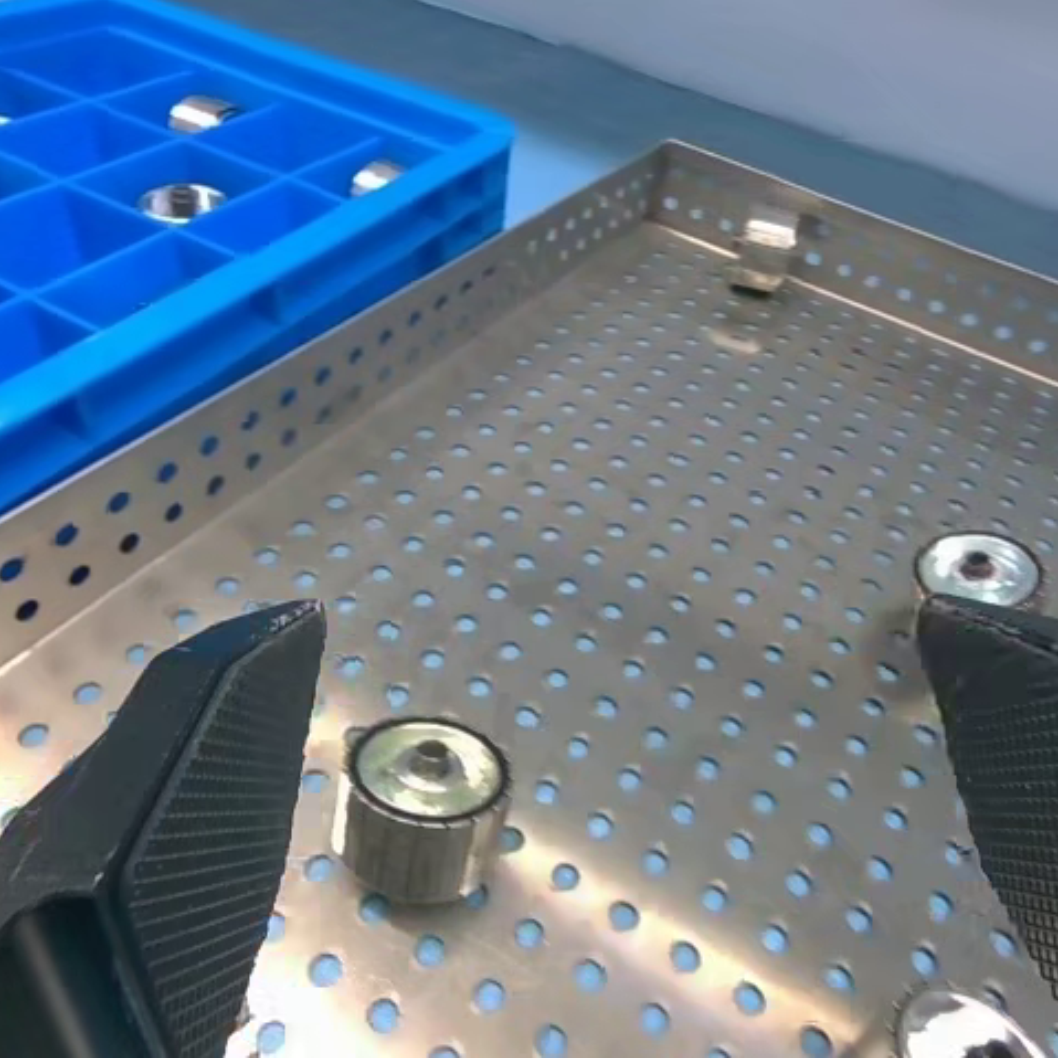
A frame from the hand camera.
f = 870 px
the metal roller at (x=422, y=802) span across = 1.5 in
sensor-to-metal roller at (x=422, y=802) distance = 7.8 in
